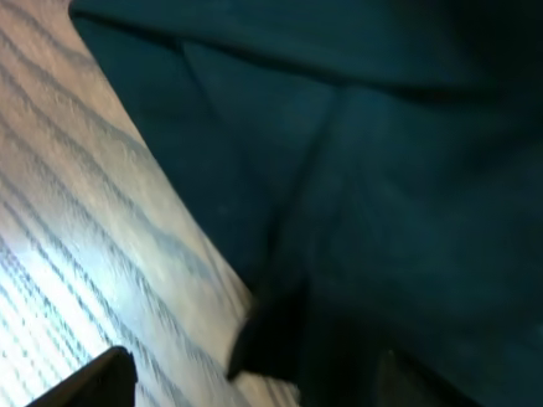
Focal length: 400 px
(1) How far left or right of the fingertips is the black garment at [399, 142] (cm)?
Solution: 5.3 cm to the right
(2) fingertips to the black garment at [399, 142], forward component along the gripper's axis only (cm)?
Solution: 7.4 cm
